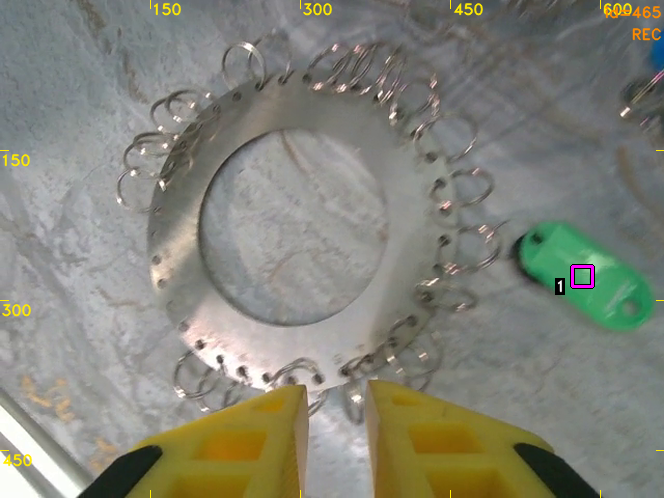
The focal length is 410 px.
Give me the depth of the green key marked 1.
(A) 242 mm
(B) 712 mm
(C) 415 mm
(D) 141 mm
(D)
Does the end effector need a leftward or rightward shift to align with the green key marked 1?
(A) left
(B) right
(B)
